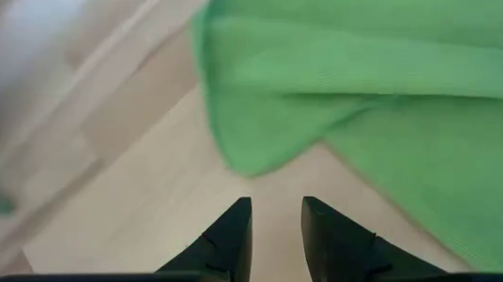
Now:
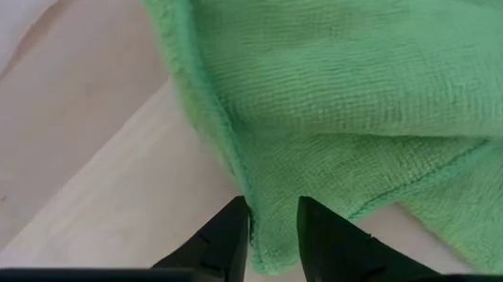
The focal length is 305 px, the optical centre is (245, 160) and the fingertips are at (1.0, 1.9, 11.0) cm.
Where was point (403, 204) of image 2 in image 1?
[326, 140]
